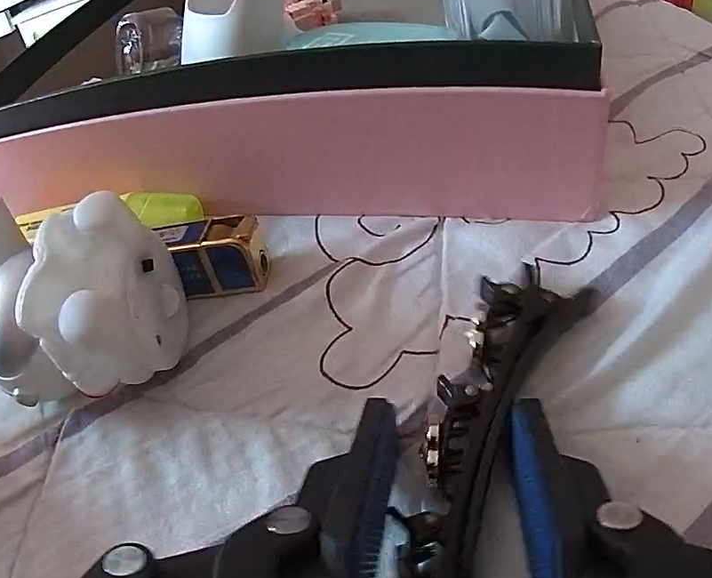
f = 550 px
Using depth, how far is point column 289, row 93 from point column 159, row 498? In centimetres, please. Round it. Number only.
12
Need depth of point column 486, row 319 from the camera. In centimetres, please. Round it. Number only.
13
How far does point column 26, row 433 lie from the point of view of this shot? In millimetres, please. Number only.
147
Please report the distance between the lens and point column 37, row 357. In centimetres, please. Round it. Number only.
13
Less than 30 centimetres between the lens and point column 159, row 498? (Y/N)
Y
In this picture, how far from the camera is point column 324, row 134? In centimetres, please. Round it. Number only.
16
